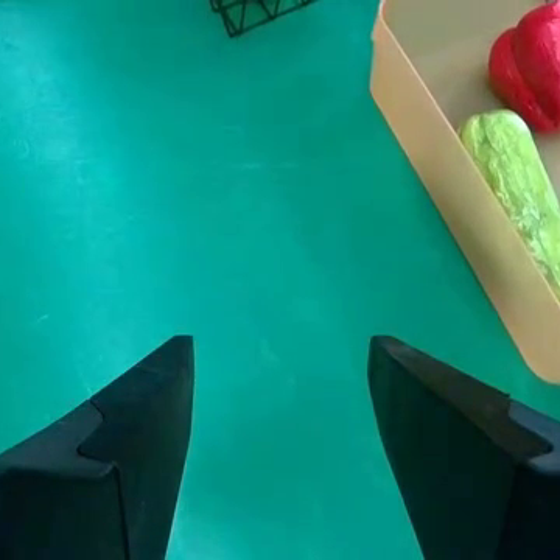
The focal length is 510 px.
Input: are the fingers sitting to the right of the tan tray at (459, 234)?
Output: no
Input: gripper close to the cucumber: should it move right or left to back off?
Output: left
